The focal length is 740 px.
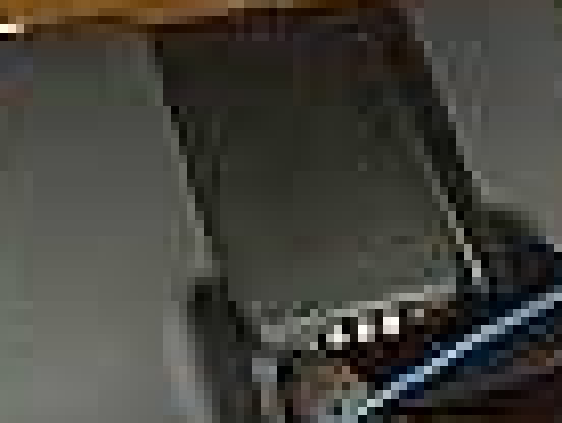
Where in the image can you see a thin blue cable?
[492, 329]

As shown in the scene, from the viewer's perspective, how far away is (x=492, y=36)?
55.7 cm

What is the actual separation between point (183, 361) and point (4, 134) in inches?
6.77

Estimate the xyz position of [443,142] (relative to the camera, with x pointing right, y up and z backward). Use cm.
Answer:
(11.0, 4.7, -52.6)

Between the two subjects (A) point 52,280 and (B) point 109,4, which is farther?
(B) point 109,4

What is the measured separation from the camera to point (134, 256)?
42.8 cm

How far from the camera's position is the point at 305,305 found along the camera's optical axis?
0.47 m

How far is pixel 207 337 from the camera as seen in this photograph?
1.377 ft

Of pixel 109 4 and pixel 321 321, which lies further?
pixel 109 4

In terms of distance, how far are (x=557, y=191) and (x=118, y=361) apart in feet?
1.05

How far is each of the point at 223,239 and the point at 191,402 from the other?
0.368 ft

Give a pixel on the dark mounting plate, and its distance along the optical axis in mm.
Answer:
(20,272), 408 mm

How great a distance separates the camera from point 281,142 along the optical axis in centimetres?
51.2

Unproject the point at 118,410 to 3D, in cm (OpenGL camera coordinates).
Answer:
(-9.1, -11.1, -40.0)

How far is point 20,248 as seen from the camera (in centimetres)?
41.2

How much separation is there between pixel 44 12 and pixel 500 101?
0.46 meters

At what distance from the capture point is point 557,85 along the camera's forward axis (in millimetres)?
560

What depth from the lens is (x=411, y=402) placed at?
36.3cm

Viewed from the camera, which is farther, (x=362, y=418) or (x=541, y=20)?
(x=541, y=20)
